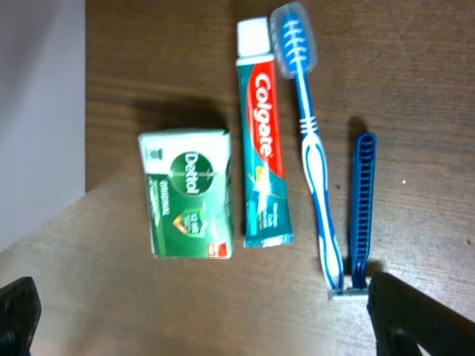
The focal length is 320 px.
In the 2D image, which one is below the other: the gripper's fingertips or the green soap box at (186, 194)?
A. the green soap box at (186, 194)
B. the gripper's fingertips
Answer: B
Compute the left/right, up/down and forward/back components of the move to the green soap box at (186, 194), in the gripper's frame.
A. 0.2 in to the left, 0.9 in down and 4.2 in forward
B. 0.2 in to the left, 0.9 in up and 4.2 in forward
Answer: A
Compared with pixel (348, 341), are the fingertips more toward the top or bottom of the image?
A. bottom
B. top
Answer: B
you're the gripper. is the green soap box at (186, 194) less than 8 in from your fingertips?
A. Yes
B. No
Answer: A
